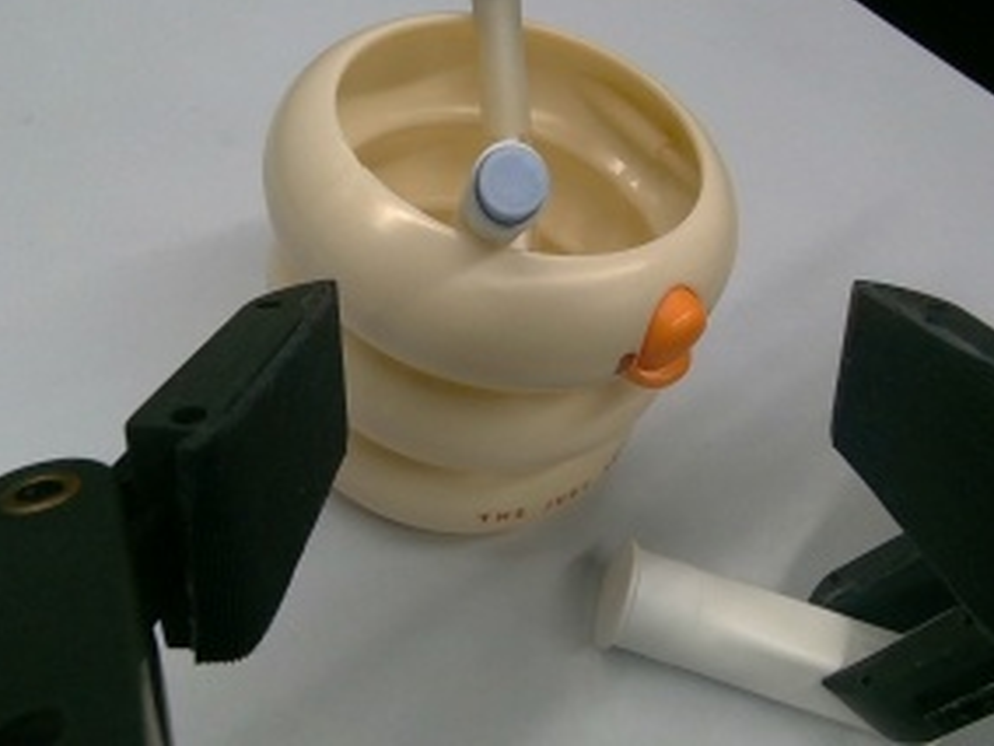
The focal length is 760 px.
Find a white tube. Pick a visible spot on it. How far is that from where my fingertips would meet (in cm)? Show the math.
Where the fingertips would meet: at (610, 339), depth ≈ 11.2 cm
White tube: at (708, 625), depth ≈ 18.1 cm
Forward = object depth − fingertip depth = 18.1 − 11.2 = 6.9 cm
Right of the fingertips ≈ 3.0 cm
Down from the fingertips ≈ 6.9 cm
Distance = √(forward² + right² + down²) = √(6.9² + 3.0² + 6.9²) = 10.2 cm
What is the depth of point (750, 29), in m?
0.43
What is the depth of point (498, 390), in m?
0.15
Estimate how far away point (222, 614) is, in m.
0.07
